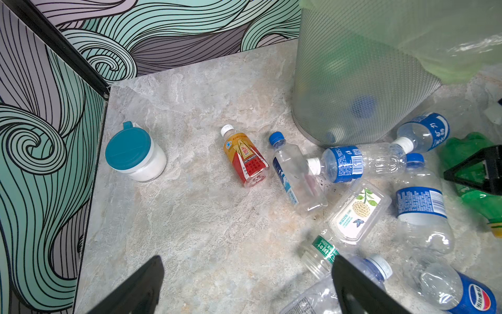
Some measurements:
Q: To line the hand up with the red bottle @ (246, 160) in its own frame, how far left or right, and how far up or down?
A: In the end effector's frame, pointing the fingers straight at the red bottle @ (246, 160) calls for a shift of 1 millimeter to the right and 57 millimeters down.
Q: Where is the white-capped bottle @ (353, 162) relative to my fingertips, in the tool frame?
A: The gripper should go 185 millimeters to the right, 49 millimeters down and 206 millimeters forward.
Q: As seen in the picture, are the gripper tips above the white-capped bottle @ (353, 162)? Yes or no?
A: No.
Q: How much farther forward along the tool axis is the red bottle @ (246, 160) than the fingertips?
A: About 230 millimeters along the axis.
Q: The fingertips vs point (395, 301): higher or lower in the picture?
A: The fingertips are higher in the picture.
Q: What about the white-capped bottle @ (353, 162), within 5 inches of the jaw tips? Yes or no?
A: No.
